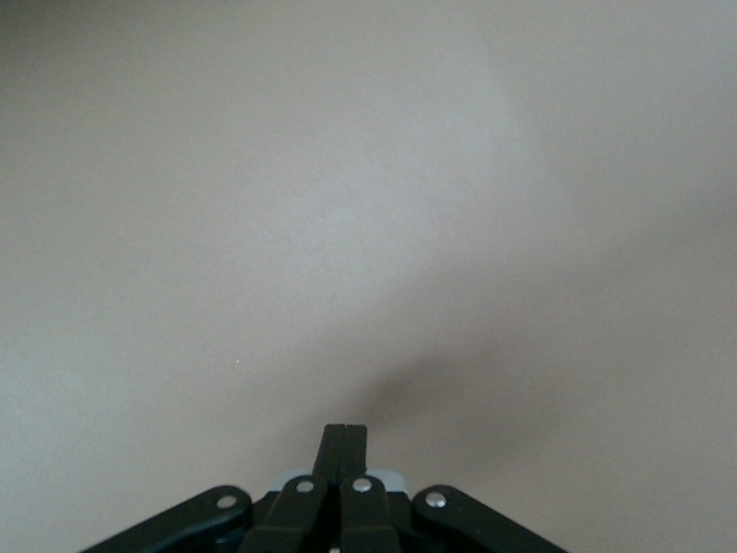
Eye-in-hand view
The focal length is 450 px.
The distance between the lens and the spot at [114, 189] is 32.0cm.
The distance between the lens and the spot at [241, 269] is 32.1cm.
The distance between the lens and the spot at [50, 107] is 31.8cm.
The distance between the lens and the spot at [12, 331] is 32.8cm.
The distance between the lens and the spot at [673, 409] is 31.8cm.
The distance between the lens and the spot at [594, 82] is 30.7cm.
